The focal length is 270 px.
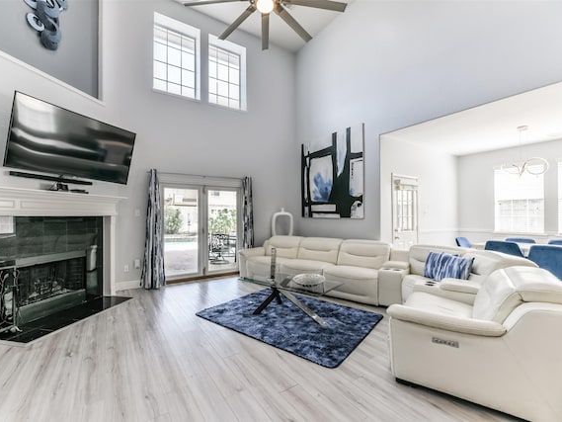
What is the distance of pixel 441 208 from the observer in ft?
21.1

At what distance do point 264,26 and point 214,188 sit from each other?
10.3 ft

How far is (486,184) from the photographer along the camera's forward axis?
647 centimetres

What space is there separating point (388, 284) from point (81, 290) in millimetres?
4544

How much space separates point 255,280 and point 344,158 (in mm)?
3166

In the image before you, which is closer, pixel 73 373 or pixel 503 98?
pixel 73 373

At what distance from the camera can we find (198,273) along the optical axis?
5374mm

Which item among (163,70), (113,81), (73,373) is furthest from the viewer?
(163,70)

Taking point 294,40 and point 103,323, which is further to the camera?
point 294,40

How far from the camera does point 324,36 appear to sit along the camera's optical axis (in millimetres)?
5907

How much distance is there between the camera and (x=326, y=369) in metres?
2.27

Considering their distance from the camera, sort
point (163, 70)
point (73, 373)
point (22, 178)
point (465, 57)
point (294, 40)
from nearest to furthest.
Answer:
point (73, 373) → point (22, 178) → point (465, 57) → point (163, 70) → point (294, 40)

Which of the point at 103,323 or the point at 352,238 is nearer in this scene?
the point at 103,323

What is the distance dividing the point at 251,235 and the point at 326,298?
7.54 feet

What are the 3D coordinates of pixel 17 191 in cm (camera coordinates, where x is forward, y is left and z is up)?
(284, 293, 22)

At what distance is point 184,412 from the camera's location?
5.75ft

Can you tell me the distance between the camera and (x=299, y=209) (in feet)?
21.7

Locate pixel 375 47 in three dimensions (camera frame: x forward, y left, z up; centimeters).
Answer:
(487, -171, 295)

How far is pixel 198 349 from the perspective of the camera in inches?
102

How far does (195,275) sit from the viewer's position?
533 cm

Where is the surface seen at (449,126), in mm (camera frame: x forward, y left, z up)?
(4438, -2751, 1388)

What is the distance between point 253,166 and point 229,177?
67 centimetres

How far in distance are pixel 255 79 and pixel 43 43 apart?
150 inches
